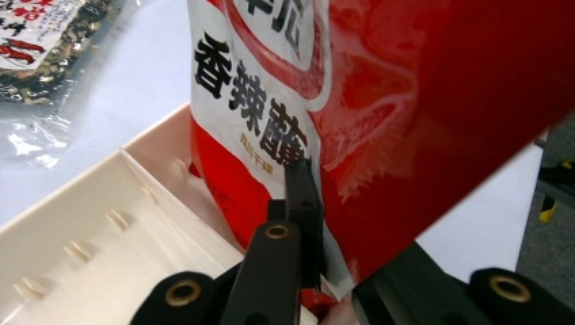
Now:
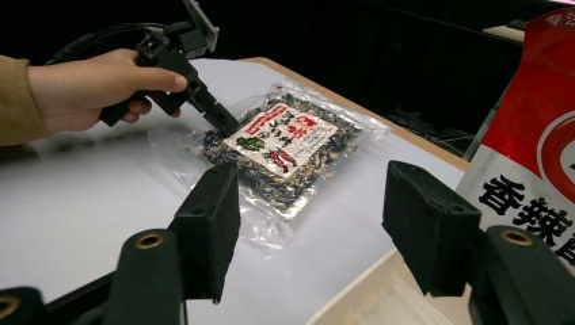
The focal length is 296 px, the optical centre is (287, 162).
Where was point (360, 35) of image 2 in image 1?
out of view
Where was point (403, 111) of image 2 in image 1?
out of view
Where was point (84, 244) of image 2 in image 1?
out of view
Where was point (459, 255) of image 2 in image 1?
on the gripper
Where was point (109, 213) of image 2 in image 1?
out of view
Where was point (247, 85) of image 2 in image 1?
out of view
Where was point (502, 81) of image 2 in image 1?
out of view
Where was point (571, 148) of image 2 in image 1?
out of view
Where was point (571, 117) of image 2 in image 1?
out of view
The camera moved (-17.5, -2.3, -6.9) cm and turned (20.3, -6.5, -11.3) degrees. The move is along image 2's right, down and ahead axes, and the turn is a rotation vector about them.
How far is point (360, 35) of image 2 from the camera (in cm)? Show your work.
In image 1: out of view, so can't triangulate
Depth by eye ≈ 150.8 cm
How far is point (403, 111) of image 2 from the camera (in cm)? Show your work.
In image 1: out of view, so can't triangulate
Depth by eye ≈ 221.3 cm
